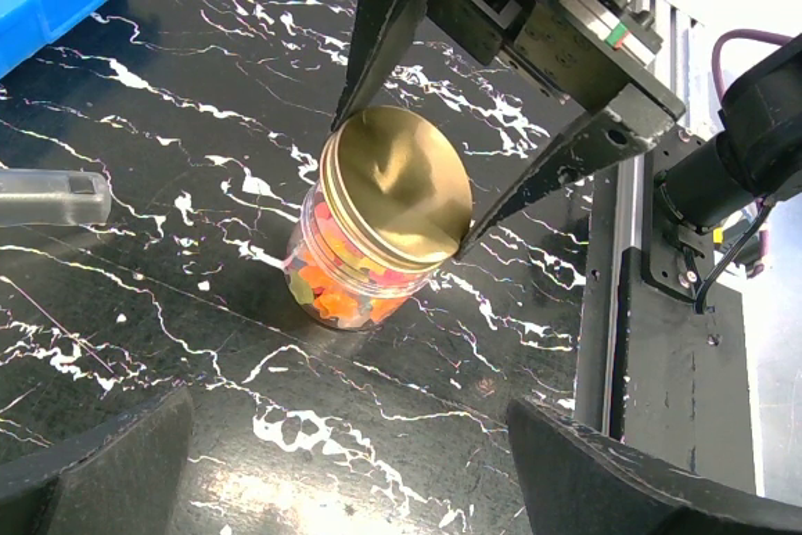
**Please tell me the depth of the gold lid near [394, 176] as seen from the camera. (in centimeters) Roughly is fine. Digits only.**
26

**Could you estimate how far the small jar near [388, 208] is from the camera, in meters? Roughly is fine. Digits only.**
0.25

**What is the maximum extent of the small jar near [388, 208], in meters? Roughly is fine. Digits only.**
0.12

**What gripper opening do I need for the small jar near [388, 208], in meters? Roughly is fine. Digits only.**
0.08

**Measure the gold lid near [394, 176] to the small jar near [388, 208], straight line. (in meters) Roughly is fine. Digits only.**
0.02

